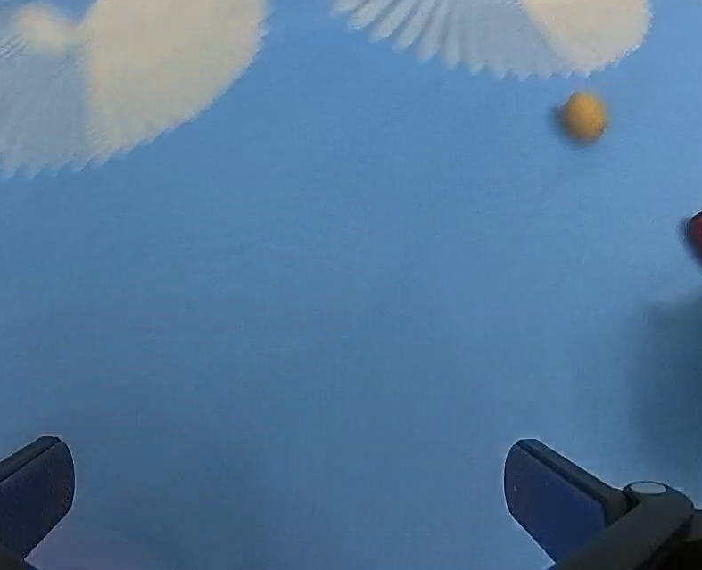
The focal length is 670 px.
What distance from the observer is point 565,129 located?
38.2 centimetres

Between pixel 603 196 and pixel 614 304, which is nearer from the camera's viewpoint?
pixel 614 304

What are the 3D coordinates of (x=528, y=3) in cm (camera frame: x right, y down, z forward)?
(13.2, -20.4, 44.1)

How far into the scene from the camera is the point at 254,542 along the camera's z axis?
0.868 ft

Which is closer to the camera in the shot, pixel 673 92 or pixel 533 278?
pixel 533 278

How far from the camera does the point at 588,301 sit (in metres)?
0.326

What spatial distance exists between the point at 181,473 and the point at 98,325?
88 millimetres

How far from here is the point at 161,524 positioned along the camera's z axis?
266 millimetres

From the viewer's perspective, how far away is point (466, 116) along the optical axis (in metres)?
0.385

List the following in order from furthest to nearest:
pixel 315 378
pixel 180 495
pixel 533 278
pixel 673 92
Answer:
pixel 673 92, pixel 533 278, pixel 315 378, pixel 180 495

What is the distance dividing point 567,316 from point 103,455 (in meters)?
0.233

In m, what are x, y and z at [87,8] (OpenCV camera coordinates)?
(-0.181, -0.195, 0.411)

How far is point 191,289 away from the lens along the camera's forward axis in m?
0.324

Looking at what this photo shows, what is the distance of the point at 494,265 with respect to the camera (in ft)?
1.100

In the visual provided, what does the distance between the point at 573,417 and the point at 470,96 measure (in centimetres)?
20.4

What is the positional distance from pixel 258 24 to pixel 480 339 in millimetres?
255

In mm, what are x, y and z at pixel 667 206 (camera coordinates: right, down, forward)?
(187, -45, 358)

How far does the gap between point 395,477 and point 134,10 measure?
34.8cm

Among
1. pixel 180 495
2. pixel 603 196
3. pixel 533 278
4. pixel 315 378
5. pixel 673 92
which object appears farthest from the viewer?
pixel 673 92

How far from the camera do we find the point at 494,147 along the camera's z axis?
0.374m

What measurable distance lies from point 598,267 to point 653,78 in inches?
6.78

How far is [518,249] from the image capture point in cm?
34.0

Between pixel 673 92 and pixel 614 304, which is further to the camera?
pixel 673 92
